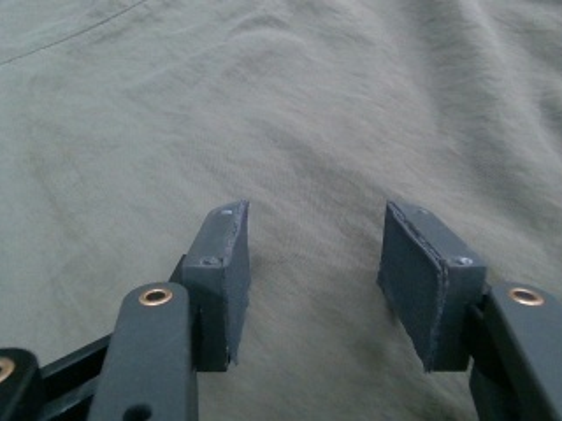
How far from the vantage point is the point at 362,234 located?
0.138 meters

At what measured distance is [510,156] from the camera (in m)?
0.151

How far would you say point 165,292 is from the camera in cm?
6.9

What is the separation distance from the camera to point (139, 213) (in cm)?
15.9

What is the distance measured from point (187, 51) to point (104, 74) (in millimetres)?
44

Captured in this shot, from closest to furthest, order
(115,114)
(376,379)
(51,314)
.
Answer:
1. (376,379)
2. (51,314)
3. (115,114)

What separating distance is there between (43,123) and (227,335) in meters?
0.164

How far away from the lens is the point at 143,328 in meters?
0.060

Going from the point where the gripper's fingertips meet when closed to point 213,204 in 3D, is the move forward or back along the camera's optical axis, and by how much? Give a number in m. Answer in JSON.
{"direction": "forward", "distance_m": 0.046}

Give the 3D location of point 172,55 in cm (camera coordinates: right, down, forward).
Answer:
(-5.6, -8.1, 19.8)

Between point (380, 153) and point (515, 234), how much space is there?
0.060 meters

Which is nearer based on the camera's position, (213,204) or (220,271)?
(220,271)

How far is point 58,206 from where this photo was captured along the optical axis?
0.534ft

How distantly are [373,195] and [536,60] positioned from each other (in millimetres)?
110

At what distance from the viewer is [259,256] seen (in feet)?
0.462

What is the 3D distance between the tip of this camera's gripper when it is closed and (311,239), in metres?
0.035

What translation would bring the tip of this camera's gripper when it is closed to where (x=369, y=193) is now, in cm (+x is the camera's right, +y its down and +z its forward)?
(2.5, -1.3, 3.8)

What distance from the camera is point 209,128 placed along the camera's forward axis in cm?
17.4

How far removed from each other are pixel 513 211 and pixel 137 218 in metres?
0.149

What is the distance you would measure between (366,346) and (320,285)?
0.028 meters

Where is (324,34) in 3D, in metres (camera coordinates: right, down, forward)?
(0.022, -0.090, 0.194)

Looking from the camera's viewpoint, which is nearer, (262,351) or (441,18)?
(262,351)

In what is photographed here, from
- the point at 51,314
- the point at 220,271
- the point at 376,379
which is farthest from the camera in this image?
the point at 51,314

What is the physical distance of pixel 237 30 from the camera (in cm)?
20.1

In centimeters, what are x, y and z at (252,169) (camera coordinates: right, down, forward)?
(-1.2, -1.7, 16.2)

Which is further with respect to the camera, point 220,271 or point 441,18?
point 441,18

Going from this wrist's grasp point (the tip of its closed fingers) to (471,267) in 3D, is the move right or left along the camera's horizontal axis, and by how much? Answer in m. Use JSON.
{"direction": "right", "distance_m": 0.025}
